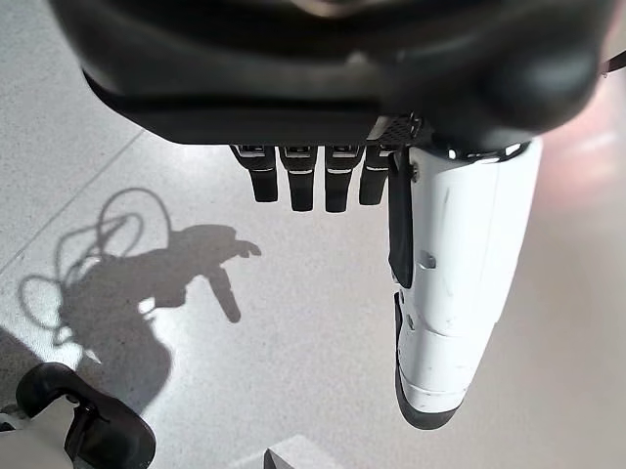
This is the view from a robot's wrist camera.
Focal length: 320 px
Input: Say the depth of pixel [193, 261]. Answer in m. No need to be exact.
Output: That's 0.50 meters.
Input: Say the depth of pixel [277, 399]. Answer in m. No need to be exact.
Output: That's 0.51 meters.
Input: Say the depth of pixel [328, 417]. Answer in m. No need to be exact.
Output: That's 0.54 meters.
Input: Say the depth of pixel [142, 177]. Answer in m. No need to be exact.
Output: That's 0.49 meters.
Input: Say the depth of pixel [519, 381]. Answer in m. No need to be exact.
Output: That's 0.75 meters.
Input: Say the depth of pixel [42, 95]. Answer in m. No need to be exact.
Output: That's 0.46 meters.
